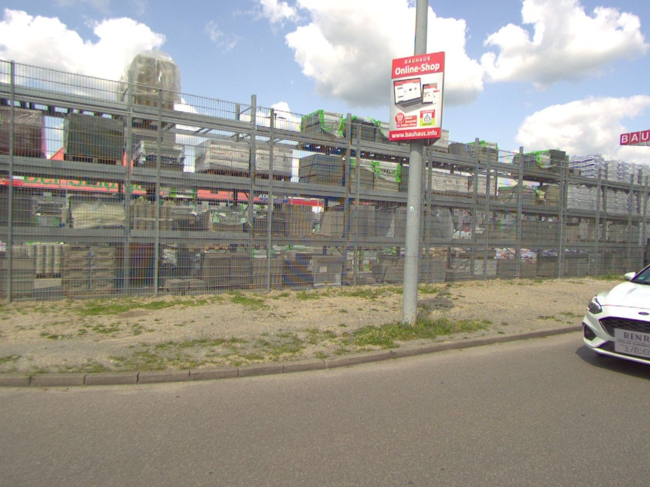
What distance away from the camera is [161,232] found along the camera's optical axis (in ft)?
32.0

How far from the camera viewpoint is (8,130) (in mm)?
7859

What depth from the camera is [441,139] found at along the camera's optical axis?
1446 centimetres

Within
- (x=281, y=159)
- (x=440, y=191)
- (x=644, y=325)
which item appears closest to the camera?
(x=644, y=325)

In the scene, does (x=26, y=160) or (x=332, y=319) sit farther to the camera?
(x=26, y=160)

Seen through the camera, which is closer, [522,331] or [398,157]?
[522,331]

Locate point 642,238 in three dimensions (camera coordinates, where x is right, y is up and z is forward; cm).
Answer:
(1327, 19, 1976)

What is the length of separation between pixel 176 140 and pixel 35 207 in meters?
2.89

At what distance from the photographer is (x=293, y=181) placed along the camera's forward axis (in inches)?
450

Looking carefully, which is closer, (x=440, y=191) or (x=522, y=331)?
(x=522, y=331)

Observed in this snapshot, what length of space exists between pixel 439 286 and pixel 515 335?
5252 millimetres

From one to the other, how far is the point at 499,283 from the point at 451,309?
5.17m

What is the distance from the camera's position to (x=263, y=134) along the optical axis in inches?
416

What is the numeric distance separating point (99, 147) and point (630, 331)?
930 cm

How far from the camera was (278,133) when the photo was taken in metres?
10.9

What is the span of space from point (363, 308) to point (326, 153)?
488 centimetres

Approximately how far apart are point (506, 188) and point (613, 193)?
653 centimetres

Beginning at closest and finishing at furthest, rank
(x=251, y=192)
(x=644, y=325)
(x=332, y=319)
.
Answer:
(x=644, y=325) < (x=332, y=319) < (x=251, y=192)

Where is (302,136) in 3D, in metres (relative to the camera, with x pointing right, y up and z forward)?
(-0.55, 2.50, 11.17)

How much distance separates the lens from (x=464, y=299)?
10.5 meters

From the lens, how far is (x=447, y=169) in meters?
16.0

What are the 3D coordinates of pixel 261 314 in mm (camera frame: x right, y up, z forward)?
(-1079, -1138, 7691)

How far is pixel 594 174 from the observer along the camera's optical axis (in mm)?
18020
